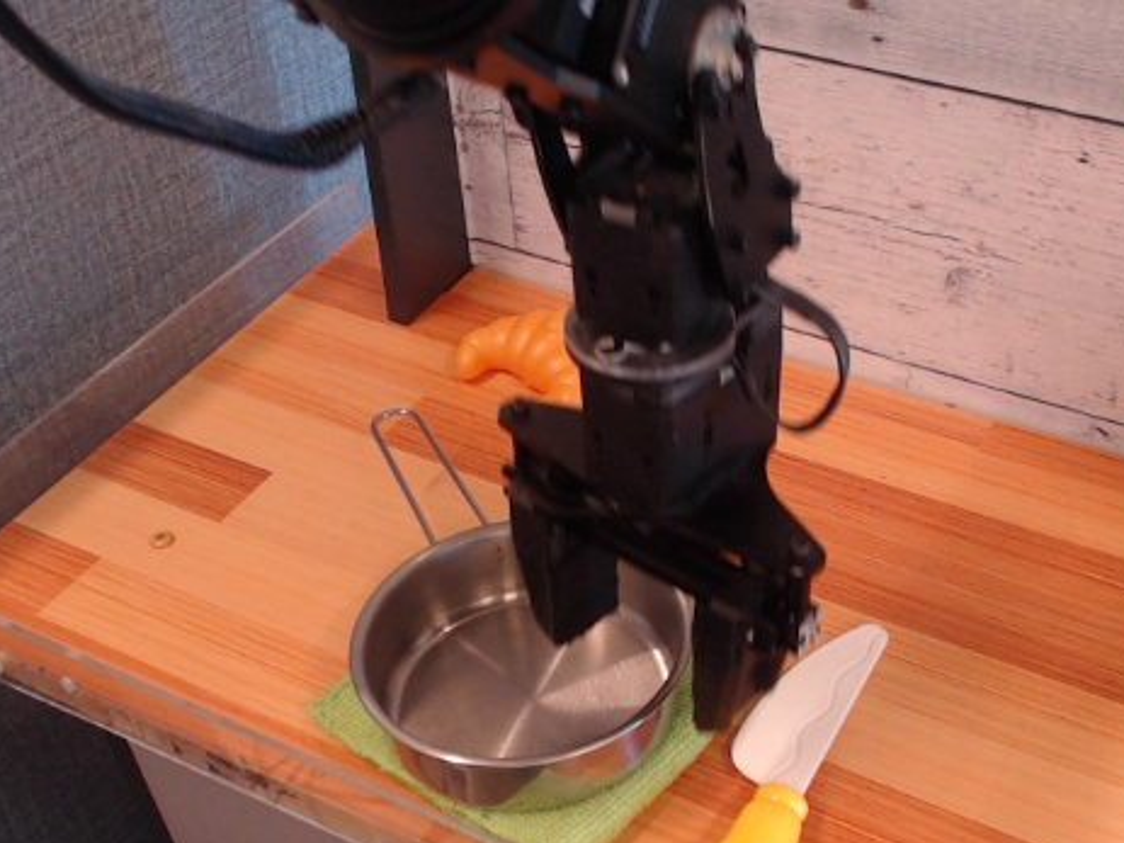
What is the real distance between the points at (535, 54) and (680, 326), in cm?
8.5
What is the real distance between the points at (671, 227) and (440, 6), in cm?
9.5
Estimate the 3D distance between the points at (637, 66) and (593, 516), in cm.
14.3
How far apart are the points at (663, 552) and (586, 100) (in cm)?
14.0
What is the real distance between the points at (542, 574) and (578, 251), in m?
0.106
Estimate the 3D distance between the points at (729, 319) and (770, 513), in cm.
4.9
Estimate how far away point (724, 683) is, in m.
0.369
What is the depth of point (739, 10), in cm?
29.1
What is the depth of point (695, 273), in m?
0.321
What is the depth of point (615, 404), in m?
0.344
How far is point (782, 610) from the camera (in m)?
0.358
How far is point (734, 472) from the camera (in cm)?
36.9
